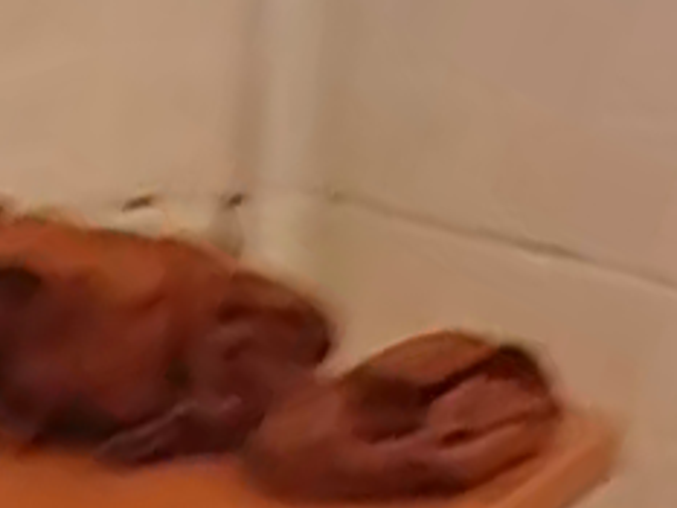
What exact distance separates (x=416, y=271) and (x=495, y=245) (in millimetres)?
56

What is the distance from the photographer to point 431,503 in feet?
1.398

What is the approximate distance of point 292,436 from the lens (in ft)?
1.402

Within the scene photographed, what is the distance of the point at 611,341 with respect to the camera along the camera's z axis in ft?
2.792

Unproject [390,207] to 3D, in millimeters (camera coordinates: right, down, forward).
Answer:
(28, -25, 952)

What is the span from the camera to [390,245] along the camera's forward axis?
3.124ft

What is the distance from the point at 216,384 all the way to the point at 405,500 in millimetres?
59

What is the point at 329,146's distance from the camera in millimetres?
979

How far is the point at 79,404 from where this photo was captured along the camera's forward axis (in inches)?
17.31

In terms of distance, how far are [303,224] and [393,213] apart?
0.054m

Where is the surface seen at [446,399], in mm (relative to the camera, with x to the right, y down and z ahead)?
(29, 39, 474)

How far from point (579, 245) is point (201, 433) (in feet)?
1.485

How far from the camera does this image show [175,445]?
1.441 ft

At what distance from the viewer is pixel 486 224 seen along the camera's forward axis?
35.65 inches

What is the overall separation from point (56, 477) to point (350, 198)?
565mm

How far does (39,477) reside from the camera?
417 mm

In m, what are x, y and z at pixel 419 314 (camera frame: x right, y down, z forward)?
(0.043, 0.032, 0.941)
